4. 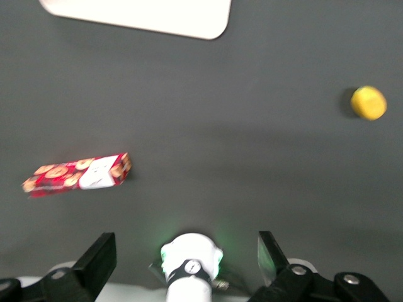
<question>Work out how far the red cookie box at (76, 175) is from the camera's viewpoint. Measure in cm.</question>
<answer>58.9 cm.</answer>
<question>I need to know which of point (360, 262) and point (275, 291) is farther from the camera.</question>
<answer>Point (360, 262).</answer>
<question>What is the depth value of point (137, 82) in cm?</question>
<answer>56.1 cm.</answer>
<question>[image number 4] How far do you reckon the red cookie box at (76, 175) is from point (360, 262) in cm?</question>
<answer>87.1 cm.</answer>
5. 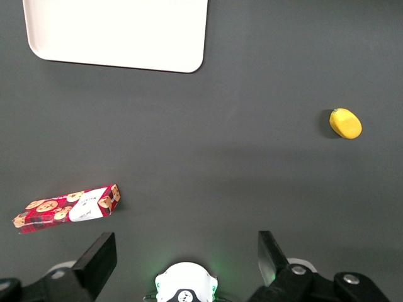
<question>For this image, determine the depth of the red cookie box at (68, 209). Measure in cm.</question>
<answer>59.4 cm.</answer>
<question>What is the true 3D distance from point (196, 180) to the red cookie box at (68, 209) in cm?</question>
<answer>32.3 cm.</answer>
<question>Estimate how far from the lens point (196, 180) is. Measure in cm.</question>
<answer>64.0 cm.</answer>
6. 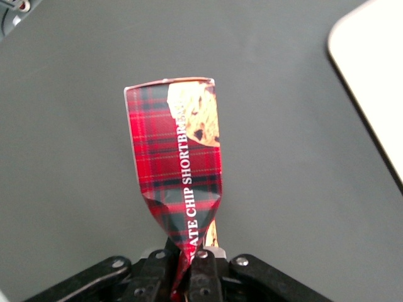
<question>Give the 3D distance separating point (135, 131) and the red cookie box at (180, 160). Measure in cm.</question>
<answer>2.4 cm.</answer>
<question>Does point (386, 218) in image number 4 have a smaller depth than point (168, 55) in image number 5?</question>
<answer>No.</answer>
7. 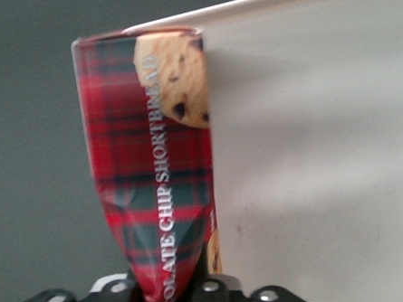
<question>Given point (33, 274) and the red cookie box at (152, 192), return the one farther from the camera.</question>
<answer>Point (33, 274).</answer>
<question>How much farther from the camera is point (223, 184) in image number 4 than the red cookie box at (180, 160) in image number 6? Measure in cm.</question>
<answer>55.6 cm.</answer>
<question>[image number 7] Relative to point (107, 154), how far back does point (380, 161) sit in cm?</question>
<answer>8.3 cm.</answer>
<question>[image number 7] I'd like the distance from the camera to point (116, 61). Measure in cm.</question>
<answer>10.9 cm.</answer>
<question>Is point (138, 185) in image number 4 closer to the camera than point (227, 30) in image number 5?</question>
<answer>No.</answer>
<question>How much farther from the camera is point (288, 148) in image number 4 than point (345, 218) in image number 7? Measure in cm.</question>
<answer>41.6 cm.</answer>
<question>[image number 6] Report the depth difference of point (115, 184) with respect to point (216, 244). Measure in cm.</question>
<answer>25.0 cm.</answer>
